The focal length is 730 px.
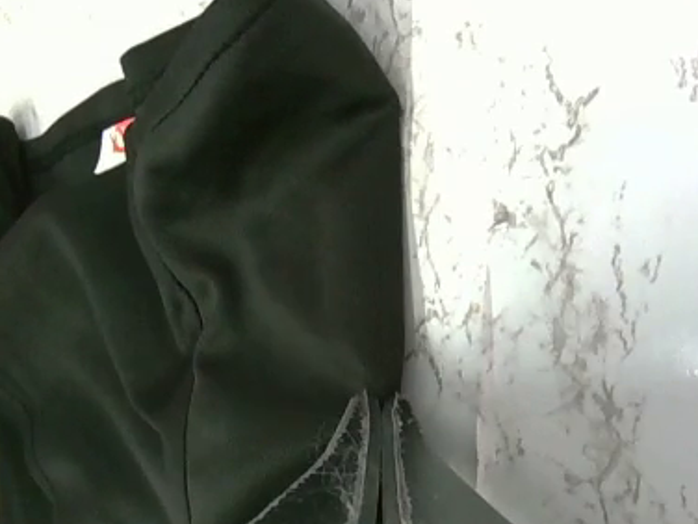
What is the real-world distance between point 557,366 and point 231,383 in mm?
86

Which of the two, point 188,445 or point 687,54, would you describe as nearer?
point 687,54

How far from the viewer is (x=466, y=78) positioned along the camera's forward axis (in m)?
0.138

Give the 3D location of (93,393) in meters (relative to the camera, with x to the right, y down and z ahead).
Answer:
(-0.083, 0.043, 0.238)

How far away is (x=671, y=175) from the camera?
109 mm

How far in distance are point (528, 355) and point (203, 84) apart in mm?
94

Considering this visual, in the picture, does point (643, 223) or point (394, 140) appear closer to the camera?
point (643, 223)

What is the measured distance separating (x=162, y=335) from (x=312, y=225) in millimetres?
71

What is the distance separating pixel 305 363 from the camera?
0.163m

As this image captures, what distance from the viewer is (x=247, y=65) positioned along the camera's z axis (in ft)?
0.525

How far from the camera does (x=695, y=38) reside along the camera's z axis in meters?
0.106

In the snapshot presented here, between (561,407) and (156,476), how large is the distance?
0.447ft

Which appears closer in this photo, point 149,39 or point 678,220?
point 678,220

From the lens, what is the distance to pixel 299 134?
0.534 ft

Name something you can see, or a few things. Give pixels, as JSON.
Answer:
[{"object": "neck label", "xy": [114, 144]}]

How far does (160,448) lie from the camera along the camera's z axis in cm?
21.3

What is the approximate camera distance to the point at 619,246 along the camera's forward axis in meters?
0.115

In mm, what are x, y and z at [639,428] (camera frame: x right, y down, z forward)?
(47, 27, 113)
